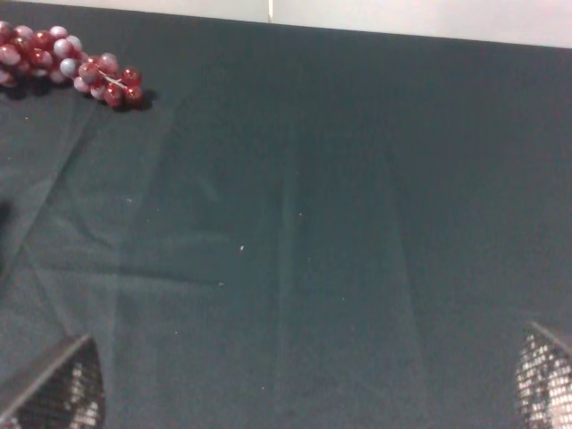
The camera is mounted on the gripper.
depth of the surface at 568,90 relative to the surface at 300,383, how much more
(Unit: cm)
20.2 centimetres
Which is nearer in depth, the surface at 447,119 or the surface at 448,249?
the surface at 448,249
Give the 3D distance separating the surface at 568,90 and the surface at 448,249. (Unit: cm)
25.9 centimetres
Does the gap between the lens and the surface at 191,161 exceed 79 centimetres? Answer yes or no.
no
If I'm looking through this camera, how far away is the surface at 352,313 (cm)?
38.5 centimetres
